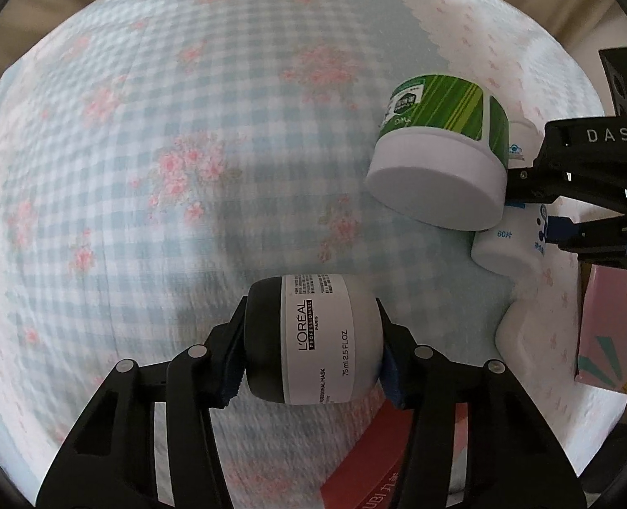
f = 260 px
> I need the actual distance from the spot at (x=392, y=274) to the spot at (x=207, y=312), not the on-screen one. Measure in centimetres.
8.8 centimeters
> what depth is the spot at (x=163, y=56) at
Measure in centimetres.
11.5 centimeters
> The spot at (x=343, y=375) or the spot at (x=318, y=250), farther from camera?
the spot at (x=318, y=250)
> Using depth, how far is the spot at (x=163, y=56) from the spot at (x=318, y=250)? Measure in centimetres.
17.2 centimeters
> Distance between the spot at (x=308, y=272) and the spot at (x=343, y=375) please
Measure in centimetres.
4.9 centimeters
